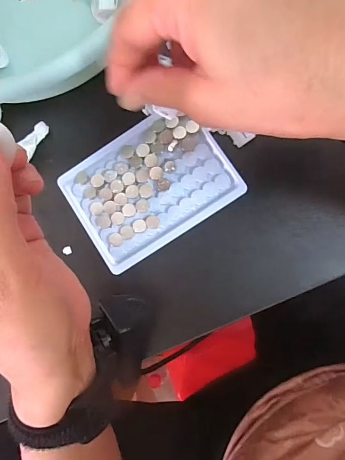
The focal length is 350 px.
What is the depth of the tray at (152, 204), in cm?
29.1
